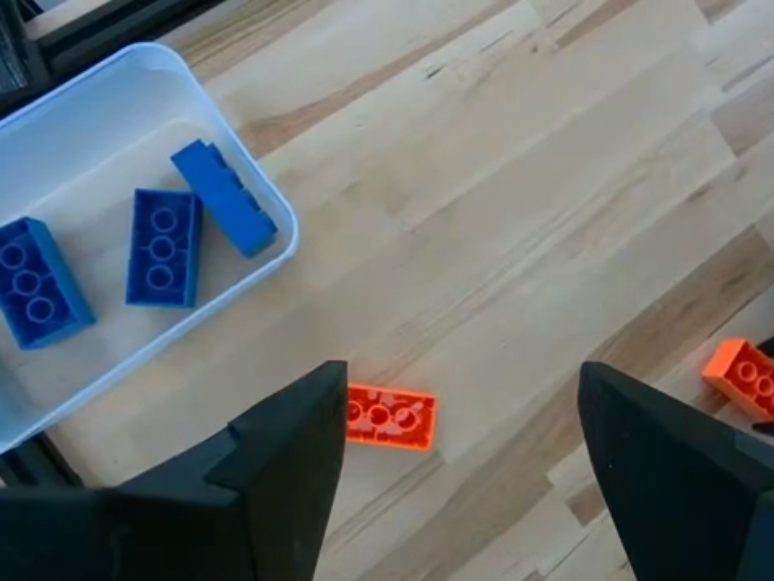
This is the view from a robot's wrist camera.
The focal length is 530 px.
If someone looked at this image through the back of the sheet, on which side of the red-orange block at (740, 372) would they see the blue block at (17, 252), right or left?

Right.

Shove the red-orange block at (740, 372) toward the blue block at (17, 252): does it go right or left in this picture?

Left.

